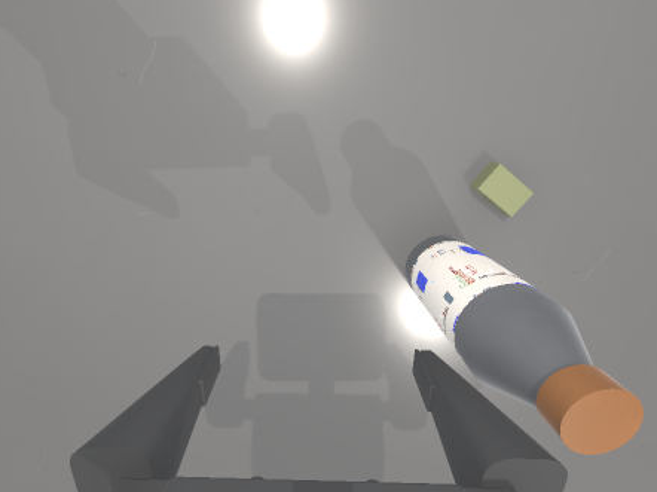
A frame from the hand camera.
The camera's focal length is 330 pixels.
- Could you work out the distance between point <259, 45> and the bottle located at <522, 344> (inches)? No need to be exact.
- Just about 9 in.
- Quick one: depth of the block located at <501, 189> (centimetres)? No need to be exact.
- Close to 24 cm.
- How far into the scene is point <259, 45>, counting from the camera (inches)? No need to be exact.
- Point <259, 45> sits about 8 in away.
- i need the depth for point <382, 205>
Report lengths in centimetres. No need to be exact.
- Approximately 25 cm.
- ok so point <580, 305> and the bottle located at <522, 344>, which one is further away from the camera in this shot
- Point <580, 305> is deeper.
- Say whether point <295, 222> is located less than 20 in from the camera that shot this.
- yes
